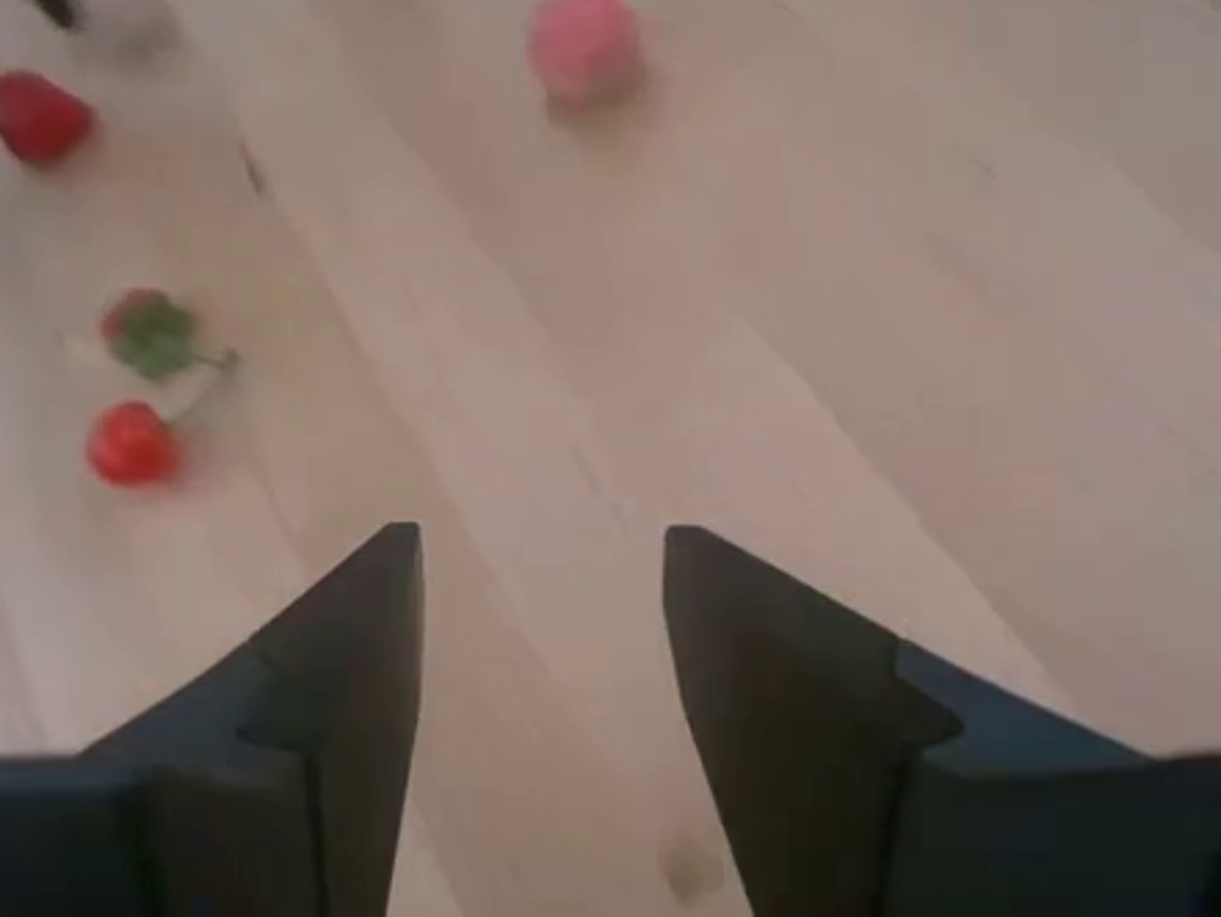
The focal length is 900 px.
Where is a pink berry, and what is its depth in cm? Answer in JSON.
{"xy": [581, 29], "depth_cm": 25.7}
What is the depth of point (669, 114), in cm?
26.8
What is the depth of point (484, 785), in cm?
22.0
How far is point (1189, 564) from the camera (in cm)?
19.0
